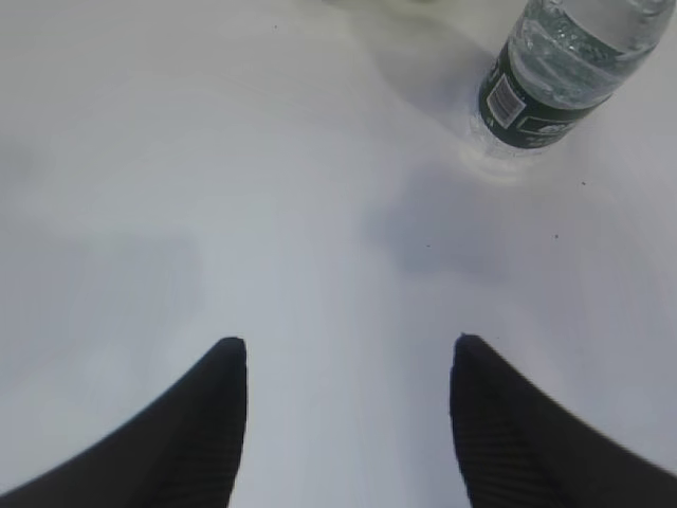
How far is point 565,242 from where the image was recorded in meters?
0.33

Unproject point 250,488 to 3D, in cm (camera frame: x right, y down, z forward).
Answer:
(-5.0, 14.3, 29.7)

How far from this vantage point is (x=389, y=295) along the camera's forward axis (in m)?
0.32

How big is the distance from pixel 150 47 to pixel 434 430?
0.30 metres

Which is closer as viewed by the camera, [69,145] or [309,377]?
[309,377]

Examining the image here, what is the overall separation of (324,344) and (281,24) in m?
0.22

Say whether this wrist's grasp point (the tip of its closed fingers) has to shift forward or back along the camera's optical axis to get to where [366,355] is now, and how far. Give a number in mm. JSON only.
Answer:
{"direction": "forward", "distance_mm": 193}

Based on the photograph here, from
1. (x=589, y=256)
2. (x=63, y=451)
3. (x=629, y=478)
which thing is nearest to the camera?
(x=629, y=478)

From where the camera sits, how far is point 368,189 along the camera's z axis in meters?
0.34

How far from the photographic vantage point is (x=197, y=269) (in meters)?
0.32

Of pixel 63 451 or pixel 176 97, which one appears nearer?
pixel 63 451

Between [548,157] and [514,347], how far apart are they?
12.6 cm

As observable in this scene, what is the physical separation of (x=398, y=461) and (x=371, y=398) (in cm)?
3.8

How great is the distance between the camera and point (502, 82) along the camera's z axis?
0.919 ft

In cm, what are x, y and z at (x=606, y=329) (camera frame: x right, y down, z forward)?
(16.4, 5.7, 32.2)

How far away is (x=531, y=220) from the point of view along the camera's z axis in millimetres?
335

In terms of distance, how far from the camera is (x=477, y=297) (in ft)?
1.06

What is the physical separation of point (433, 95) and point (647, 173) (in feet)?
0.49

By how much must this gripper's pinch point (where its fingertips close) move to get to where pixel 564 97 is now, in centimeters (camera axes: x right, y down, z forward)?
(10.7, -9.9, 13.4)

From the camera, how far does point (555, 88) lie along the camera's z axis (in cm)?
25.2

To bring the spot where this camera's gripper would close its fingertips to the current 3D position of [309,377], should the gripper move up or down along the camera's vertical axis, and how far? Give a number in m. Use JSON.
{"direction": "down", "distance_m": 0.052}

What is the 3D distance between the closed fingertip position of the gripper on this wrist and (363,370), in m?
0.20

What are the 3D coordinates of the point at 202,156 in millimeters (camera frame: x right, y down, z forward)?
(-88, -52, 337)

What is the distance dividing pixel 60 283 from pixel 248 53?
0.619 ft

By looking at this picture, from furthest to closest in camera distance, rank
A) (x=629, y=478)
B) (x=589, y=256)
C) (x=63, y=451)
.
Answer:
(x=589, y=256) → (x=63, y=451) → (x=629, y=478)

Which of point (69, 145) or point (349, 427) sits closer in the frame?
point (349, 427)

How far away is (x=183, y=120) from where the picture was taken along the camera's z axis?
1.119 feet
